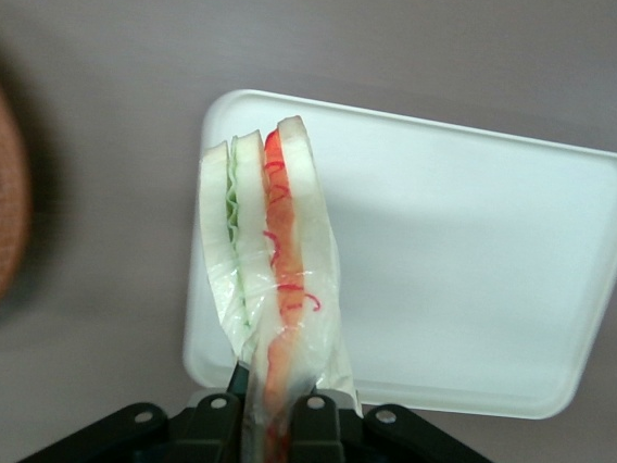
Where in the image do you see a sandwich, and how far from the camera (in centimetres)?
[276, 250], 14.8cm
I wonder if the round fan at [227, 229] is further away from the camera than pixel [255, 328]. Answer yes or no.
not visible
Would you say the cream tray at [473, 263] lies more than 18cm from where the camera is? Answer yes or no.
yes
